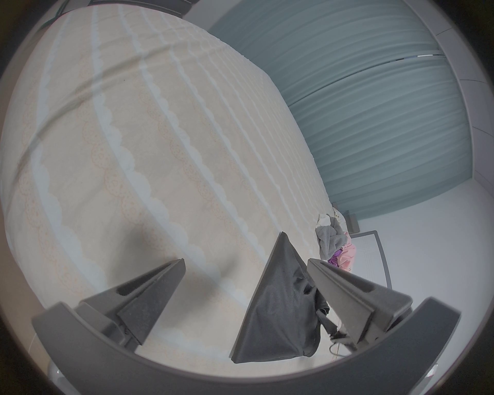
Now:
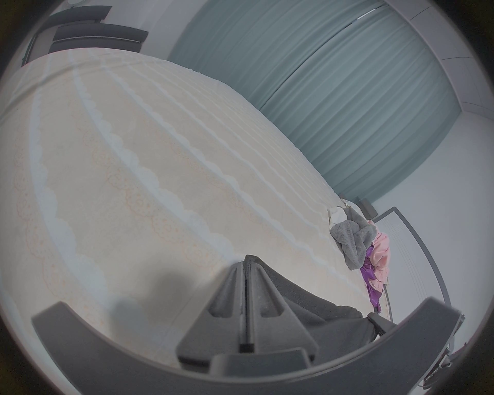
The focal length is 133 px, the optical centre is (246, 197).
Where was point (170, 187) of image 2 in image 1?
[260, 190]
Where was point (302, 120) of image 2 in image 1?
[324, 128]
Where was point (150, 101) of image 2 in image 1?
[239, 117]
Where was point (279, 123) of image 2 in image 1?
[302, 124]
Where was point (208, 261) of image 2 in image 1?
[271, 225]
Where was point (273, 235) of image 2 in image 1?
[289, 220]
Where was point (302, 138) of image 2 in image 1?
[317, 145]
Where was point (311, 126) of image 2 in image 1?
[329, 137]
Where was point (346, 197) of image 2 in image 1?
[338, 207]
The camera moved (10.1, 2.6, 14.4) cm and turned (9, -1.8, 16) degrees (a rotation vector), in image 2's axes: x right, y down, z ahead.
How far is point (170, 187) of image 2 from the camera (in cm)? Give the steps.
Same point in image 1: (260, 190)
Lens distortion: too large to triangulate
Depth ≈ 10.6 cm
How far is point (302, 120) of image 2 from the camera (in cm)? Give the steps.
Same point in image 1: (324, 128)
Lens distortion: too large to triangulate
Depth ≈ 115.6 cm
